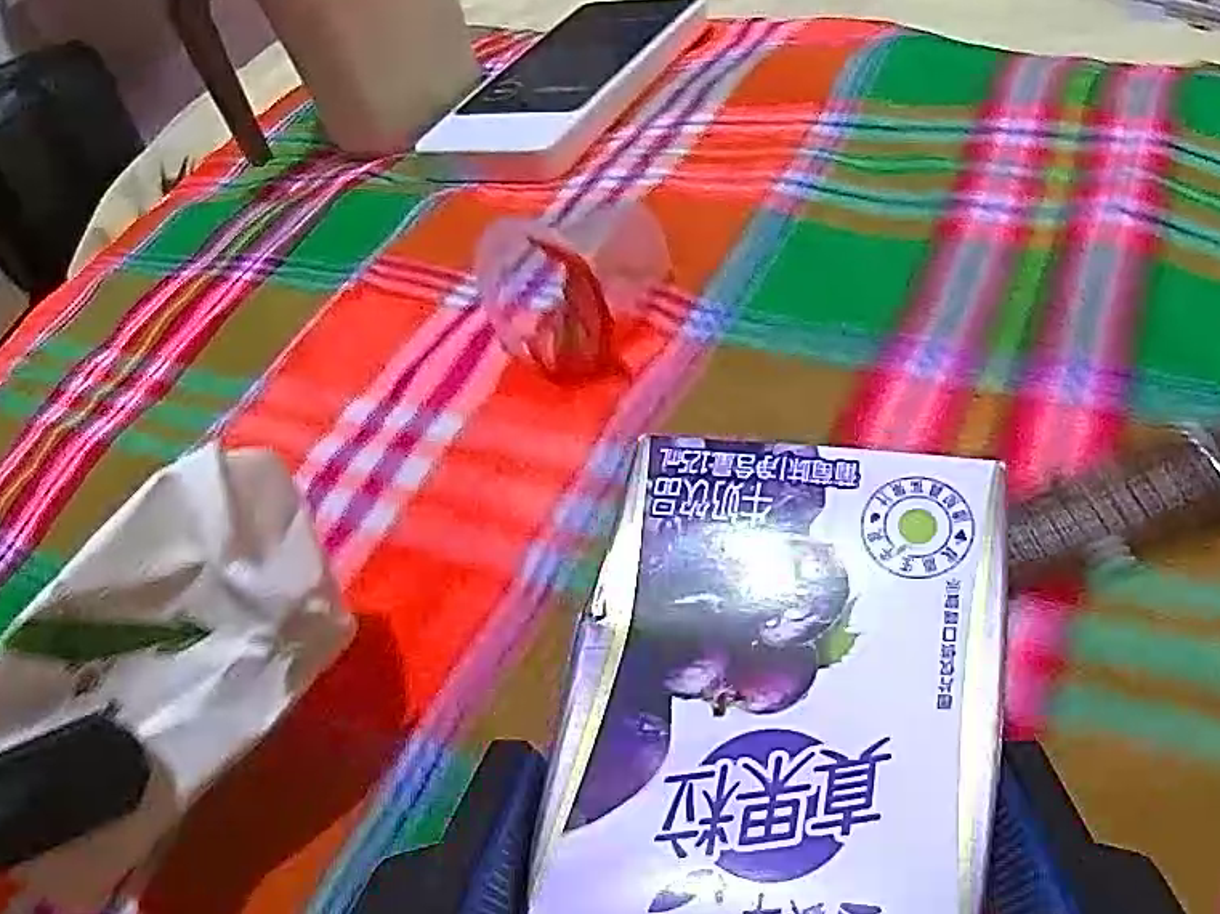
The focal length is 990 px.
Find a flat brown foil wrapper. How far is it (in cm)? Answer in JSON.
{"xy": [1163, 485], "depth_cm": 20.1}
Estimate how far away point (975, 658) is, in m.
0.112
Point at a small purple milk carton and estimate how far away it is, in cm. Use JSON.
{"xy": [778, 723], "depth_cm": 11.0}
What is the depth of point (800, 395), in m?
0.249
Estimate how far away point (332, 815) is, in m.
0.194
